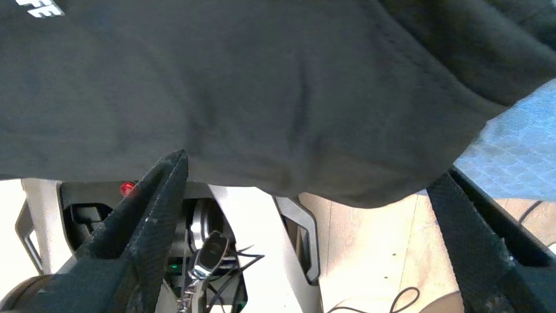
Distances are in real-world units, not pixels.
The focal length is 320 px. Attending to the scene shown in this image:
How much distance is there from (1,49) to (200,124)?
0.069m

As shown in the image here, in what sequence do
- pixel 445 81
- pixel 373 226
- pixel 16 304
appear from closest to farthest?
pixel 445 81 < pixel 16 304 < pixel 373 226

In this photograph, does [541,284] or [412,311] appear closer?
[541,284]

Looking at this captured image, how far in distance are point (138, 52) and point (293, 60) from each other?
0.167 ft

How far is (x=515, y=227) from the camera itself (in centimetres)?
7.7

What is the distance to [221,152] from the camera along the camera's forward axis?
12.1cm

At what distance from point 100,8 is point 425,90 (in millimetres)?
99

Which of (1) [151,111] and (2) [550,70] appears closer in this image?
(2) [550,70]

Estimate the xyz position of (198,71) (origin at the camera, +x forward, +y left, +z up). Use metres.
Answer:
(0.106, 0.026, 0.028)

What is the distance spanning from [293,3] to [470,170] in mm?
91

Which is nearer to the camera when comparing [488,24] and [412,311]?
[488,24]

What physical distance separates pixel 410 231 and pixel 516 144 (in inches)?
28.37

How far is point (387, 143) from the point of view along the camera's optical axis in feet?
0.338

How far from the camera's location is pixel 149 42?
0.335 feet

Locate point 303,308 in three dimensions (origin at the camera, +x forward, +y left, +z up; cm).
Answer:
(57.1, -4.5, -27.7)

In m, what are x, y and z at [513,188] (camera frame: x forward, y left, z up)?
(0.132, -0.099, -0.014)

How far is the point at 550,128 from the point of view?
100 millimetres

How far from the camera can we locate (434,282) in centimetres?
81.1

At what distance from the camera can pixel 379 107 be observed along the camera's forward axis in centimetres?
9.8

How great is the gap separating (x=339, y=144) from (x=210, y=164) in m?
0.051

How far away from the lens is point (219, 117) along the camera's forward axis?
0.115m

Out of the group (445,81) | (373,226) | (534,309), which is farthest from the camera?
(373,226)

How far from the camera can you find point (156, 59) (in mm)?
105
